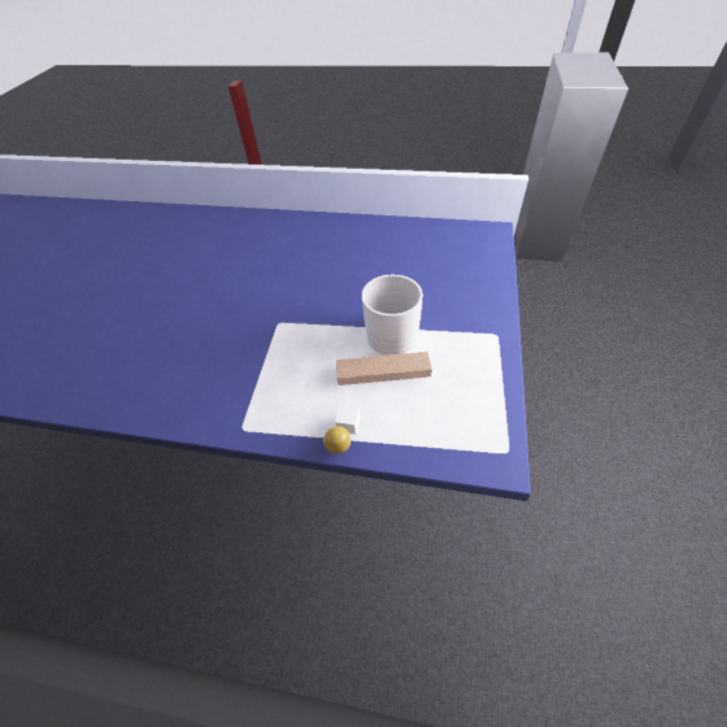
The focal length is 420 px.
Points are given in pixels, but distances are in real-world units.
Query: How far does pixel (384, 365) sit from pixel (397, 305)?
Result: 146 millimeters
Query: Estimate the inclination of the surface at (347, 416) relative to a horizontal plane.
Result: 1 degree
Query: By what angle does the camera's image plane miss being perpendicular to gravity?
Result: 39 degrees
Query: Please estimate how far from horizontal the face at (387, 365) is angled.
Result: 0 degrees
